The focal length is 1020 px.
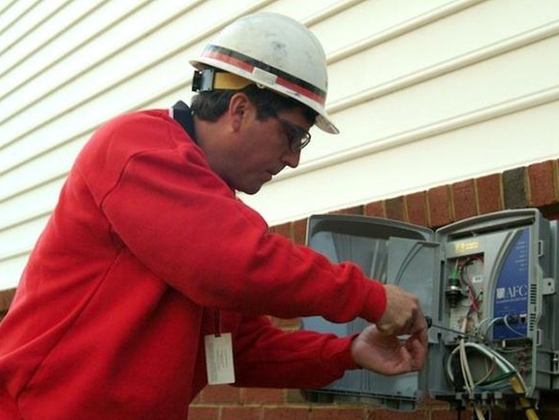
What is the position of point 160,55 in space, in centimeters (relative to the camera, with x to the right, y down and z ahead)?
(-63, -81, 540)

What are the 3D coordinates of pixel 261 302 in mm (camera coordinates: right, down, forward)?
(-43, 218, 2407)

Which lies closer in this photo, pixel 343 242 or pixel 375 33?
pixel 343 242

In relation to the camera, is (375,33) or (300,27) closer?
(300,27)

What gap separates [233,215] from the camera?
2396 mm

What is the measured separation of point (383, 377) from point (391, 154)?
3.30 feet

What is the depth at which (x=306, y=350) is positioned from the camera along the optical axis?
300cm

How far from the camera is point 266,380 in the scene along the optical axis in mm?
3105

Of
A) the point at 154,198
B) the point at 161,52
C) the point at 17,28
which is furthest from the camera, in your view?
the point at 17,28

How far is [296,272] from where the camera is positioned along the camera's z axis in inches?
94.8

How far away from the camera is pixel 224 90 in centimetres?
274

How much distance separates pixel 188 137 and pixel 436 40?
1400 mm

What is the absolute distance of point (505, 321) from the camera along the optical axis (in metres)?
2.83

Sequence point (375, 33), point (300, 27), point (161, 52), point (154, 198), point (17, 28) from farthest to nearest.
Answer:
point (17, 28), point (161, 52), point (375, 33), point (300, 27), point (154, 198)

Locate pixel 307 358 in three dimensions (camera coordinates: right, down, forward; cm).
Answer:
(8, 44, 299)

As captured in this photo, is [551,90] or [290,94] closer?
[290,94]

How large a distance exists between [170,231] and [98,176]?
0.89ft

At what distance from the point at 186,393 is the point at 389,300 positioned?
0.56 metres

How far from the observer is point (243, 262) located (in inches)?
92.3

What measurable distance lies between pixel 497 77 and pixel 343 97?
0.86m

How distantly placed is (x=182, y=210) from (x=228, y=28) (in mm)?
706

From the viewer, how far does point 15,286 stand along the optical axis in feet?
20.5

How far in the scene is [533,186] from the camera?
10.1 feet
